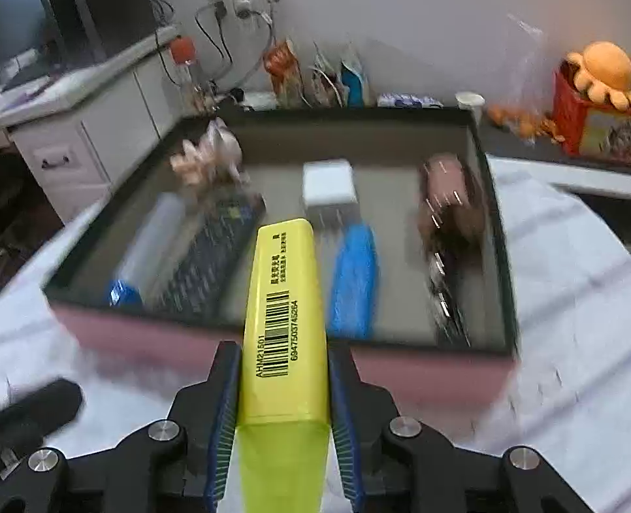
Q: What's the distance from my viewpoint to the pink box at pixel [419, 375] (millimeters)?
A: 183 mm
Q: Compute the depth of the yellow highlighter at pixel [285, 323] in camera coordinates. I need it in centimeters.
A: 12.2 cm
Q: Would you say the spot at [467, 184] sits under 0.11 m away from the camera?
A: no
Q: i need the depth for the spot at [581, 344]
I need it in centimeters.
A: 20.4 cm
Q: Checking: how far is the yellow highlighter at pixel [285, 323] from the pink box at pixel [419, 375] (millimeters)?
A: 93 mm
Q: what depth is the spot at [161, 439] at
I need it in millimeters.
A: 71 mm
